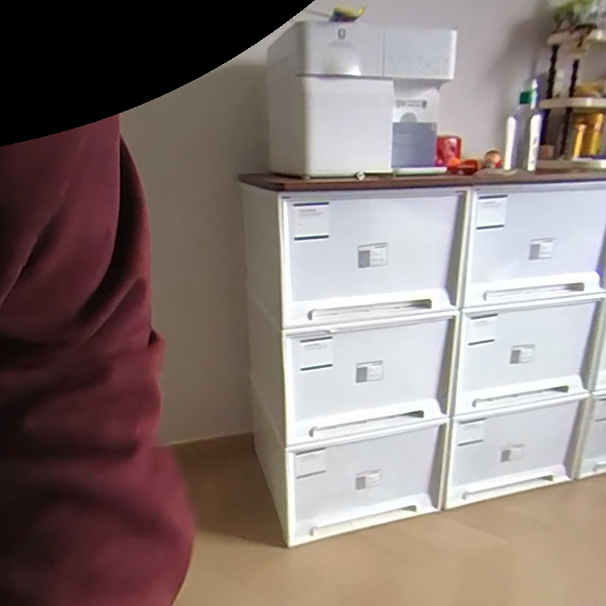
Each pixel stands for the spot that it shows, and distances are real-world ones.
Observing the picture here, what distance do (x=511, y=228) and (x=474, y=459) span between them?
62.6cm

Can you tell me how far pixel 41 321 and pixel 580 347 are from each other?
1371mm

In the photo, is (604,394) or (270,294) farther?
(604,394)

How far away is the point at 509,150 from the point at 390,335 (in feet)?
1.689

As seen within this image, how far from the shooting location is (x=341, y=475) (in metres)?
1.194

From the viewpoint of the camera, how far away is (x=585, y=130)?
153.0 centimetres

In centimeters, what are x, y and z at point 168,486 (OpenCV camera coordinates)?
(-7.7, 10.6, 27.7)

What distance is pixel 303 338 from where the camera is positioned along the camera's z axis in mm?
1041

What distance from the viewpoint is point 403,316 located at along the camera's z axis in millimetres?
1107

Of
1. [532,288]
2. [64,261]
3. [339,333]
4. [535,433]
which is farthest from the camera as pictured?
[535,433]

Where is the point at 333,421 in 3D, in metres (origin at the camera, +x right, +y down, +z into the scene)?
(0.072, 0.278, 1.134)

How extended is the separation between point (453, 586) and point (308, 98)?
3.843ft

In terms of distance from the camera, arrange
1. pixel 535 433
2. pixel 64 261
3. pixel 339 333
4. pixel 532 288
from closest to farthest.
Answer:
pixel 64 261 → pixel 339 333 → pixel 532 288 → pixel 535 433

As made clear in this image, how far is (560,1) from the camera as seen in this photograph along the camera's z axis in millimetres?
1469

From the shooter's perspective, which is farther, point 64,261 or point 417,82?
point 417,82

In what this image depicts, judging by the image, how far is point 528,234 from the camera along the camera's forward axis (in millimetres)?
1141

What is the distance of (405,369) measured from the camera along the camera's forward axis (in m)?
1.139

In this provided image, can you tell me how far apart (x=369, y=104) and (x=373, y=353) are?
554 mm

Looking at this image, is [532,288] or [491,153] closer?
[532,288]

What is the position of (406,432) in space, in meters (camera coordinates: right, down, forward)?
(0.259, 0.325, 1.211)

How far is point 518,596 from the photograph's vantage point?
3.745 ft

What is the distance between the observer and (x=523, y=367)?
1273 mm

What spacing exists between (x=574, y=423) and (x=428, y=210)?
810 mm
